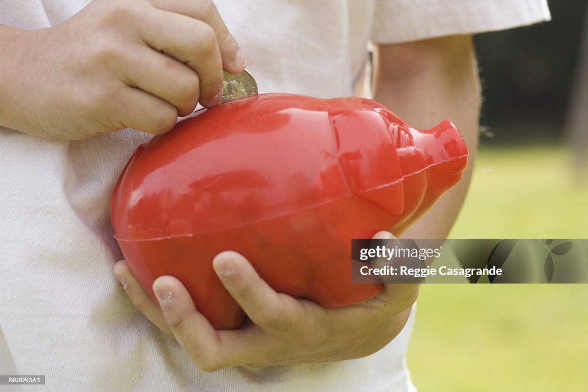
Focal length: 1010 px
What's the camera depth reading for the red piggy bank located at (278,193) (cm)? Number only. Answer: 45.5
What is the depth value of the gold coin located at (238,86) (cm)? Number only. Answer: 51.5
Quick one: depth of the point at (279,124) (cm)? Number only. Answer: 46.7
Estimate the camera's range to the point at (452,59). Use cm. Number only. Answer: 67.2
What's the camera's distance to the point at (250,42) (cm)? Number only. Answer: 54.8
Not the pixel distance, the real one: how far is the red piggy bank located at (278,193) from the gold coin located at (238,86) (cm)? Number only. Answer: 8.4
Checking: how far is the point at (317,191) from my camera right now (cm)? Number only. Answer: 45.7
